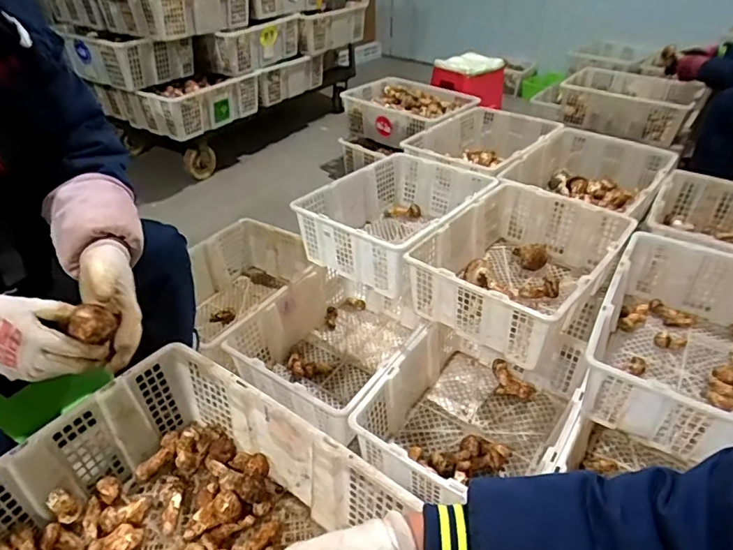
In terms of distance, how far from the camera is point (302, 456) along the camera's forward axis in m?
0.667

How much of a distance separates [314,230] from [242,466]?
2.061 feet

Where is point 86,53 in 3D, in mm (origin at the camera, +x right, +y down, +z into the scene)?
(-958, -758, 1683)

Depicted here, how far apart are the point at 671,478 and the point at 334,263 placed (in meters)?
0.943

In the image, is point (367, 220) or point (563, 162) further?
point (563, 162)

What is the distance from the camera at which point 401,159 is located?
4.830 feet

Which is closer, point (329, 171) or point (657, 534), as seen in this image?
point (657, 534)

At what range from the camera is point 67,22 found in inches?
72.29

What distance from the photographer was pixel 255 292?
1491 millimetres

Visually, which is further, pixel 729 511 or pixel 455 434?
pixel 455 434

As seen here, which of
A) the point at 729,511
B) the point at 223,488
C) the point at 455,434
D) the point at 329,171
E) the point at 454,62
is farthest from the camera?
the point at 454,62

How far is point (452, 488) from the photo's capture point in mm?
819

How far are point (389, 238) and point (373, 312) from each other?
0.237m

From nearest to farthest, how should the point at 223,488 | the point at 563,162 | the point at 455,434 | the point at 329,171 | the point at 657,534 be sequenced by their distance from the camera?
the point at 657,534
the point at 223,488
the point at 455,434
the point at 563,162
the point at 329,171

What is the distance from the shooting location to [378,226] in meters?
1.490

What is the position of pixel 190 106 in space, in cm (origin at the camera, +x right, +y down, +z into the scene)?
(-61.6, -58.9, 172.1)

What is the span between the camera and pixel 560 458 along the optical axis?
0.867 m

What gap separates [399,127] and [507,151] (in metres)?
0.589

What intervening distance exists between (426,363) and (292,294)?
371mm

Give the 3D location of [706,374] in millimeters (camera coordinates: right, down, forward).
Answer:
(698, 204, 1010)

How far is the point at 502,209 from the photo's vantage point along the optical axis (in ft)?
4.462

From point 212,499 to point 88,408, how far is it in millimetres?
213

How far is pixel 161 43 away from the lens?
1663 mm
